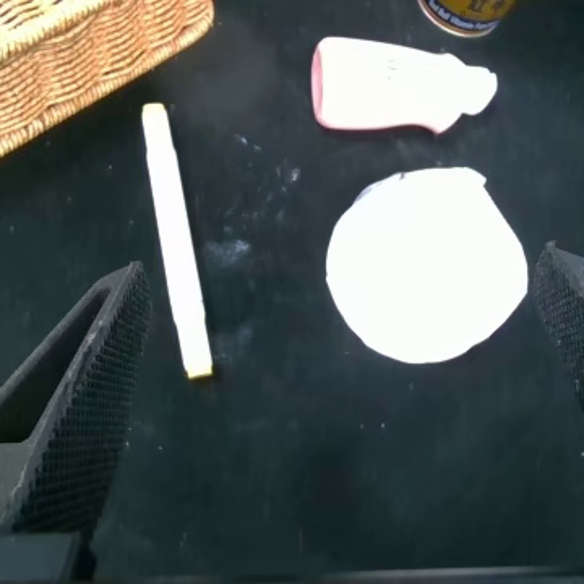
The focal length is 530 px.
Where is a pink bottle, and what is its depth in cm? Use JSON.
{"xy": [395, 85], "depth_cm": 30.8}
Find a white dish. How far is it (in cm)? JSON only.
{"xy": [429, 266], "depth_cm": 27.2}
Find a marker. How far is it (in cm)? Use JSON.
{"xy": [177, 236], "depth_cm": 27.2}
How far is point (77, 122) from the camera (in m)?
0.290
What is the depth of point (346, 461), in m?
0.268
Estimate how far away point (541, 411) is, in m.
0.297
